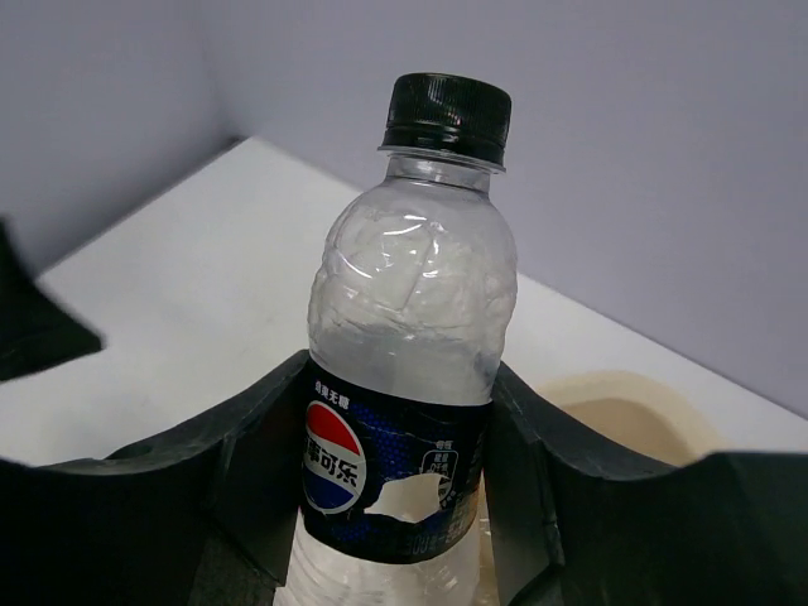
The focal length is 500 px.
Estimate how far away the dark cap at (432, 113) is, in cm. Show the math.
Physical size ~ 2.8 cm
Endpoints: (389, 107), (507, 125)
Size in pixels = sqrt((507 - 389)**2 + (125 - 107)**2) = 119 px
Depth = focal length * physical size / size in pixels = 500 * 2.8 / 119 = 11.8 cm
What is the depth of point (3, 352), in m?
0.29
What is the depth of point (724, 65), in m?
0.40
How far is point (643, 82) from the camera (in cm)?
44.4
